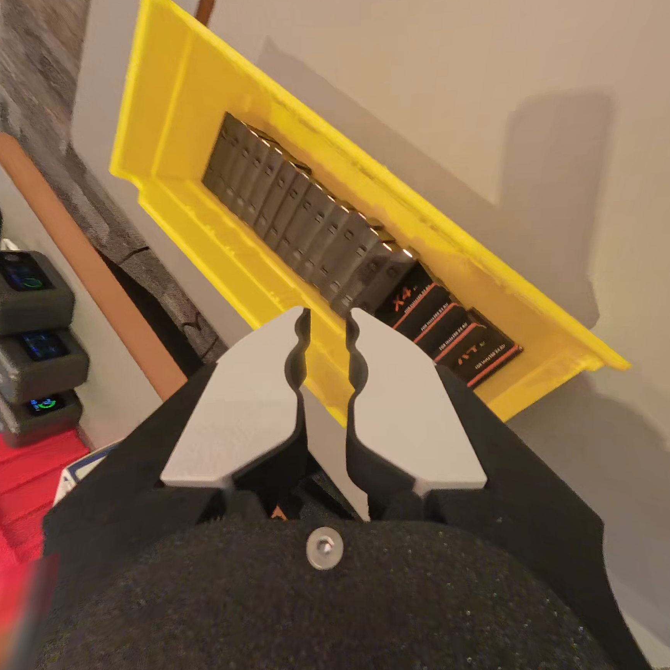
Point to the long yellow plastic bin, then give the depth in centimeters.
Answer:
(168,97), 19.9 centimeters

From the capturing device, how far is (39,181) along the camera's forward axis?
335 millimetres

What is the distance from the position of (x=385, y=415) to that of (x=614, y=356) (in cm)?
8.4

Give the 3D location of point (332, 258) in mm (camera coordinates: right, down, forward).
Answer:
(-2, -53, 210)

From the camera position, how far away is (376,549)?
1.93 inches

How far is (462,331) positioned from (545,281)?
0.058 m

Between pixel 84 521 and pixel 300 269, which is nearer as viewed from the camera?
pixel 84 521

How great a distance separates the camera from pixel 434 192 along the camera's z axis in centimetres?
21.0

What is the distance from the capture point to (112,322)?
28.2cm

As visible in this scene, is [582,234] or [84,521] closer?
[84,521]

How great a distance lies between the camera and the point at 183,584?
0.146ft

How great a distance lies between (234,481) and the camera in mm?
62

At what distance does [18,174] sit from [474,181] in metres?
0.452

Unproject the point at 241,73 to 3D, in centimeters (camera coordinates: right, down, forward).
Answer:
(-6.6, -18.4, 21.6)

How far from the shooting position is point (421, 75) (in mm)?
198

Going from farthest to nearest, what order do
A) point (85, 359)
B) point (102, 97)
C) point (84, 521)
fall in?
point (102, 97) > point (85, 359) > point (84, 521)

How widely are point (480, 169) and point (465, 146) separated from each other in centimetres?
1.8

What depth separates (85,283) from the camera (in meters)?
0.290
